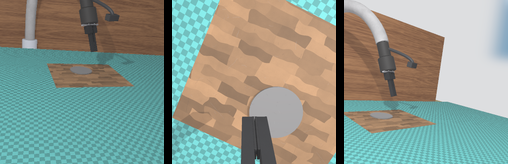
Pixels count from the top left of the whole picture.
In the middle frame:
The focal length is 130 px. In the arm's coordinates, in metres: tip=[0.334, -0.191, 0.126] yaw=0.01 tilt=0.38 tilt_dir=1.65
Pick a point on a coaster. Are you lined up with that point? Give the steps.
Coaster: at (278, 110)
Where the gripper would land: (252, 99)
Error right in the image ≈ 0.047 m
Error up in the image ≈ -0.018 m
Image right, in the arm's axes = (cos(yaw), sin(yaw)) = (cos(0.01), sin(0.01)) = (1.000, 0.010)
Image up, in the arm's axes = (-sin(yaw), cos(yaw)) = (-0.010, 1.000)
Move = error right × image right + error up × image up = 0.047 × (1.000, 0.010) + (-0.018) × (-0.010, 1.000) = (0.047, -0.018) m
Goal = tip + move = (0.334, -0.191) + (0.047, -0.018) = (0.381, -0.209) m
Distance to move = √(0.047² + (-0.018)²) = 0.050 m
Lined up (within 0.02 m)? 0.050 ≥ 0.02, so no
